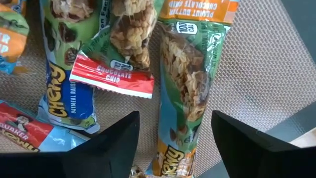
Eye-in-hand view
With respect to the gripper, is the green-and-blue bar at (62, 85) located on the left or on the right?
The side of the gripper that the green-and-blue bar at (62, 85) is on is the left.
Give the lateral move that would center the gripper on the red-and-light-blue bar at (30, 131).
The lateral offset of the red-and-light-blue bar at (30, 131) from the gripper fingertips is 8.8 centimetres to the left.
